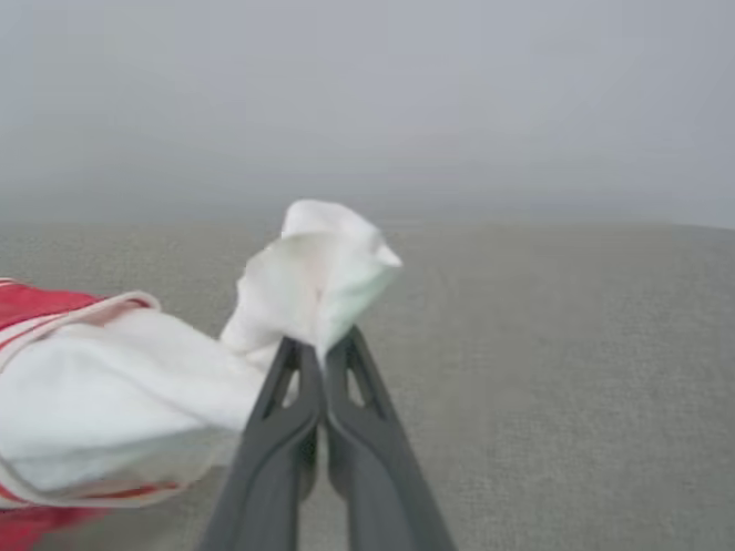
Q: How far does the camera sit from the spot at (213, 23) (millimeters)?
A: 483
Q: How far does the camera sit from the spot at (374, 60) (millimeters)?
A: 504
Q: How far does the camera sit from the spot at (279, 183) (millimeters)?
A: 609
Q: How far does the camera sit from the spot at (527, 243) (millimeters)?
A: 420
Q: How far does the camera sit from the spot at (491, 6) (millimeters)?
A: 467
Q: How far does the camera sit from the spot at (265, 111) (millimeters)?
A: 544
